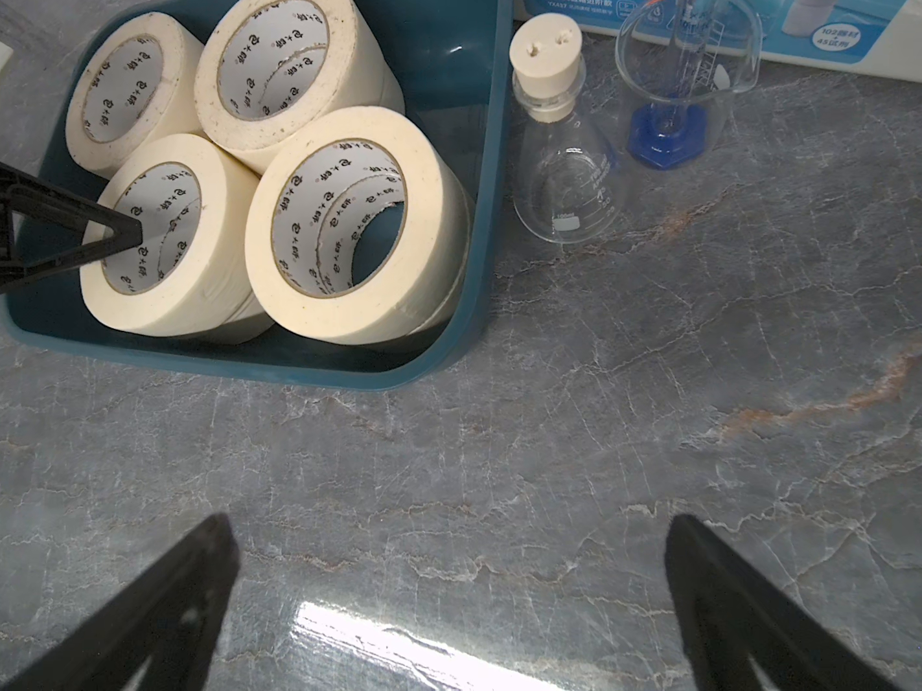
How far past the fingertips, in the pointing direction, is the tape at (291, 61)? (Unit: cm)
The tape at (291, 61): 29 cm.
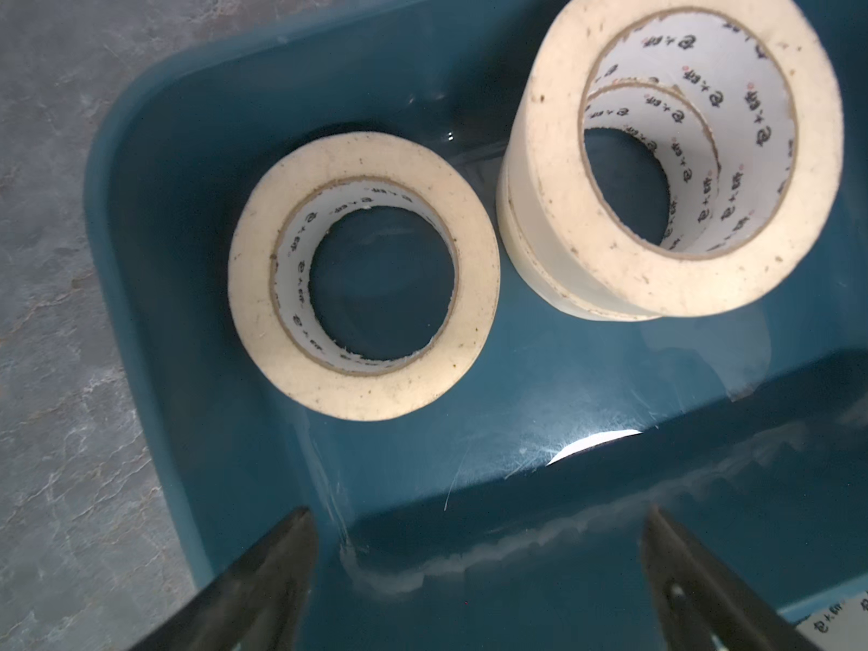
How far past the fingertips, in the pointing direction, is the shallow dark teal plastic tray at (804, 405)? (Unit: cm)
The shallow dark teal plastic tray at (804, 405): 10 cm.
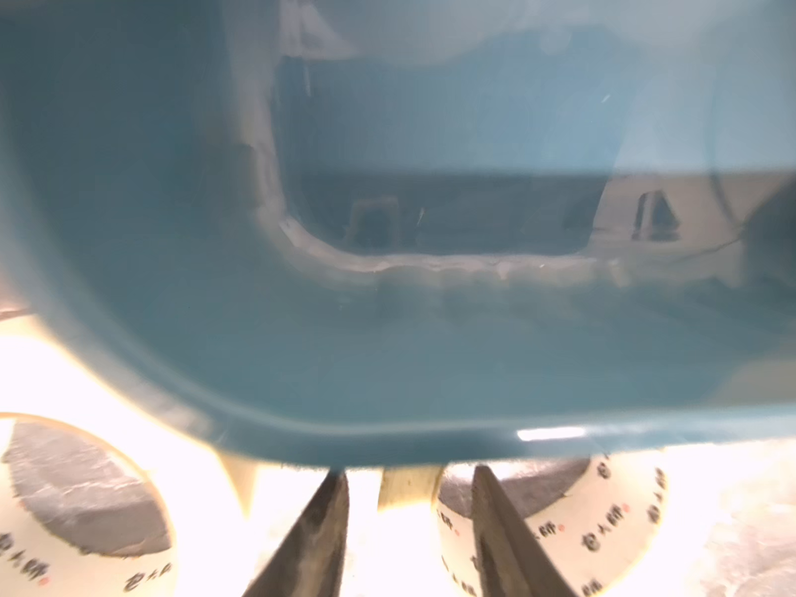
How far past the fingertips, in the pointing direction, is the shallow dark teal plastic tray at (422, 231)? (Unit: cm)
The shallow dark teal plastic tray at (422, 231): 5 cm.
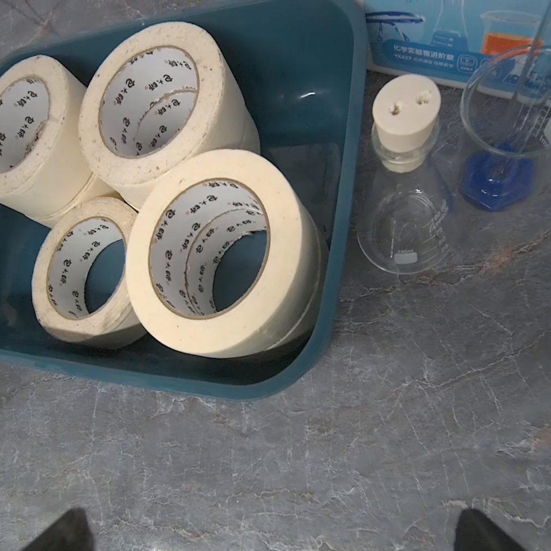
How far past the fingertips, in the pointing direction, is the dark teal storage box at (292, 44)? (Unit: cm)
The dark teal storage box at (292, 44): 26 cm.
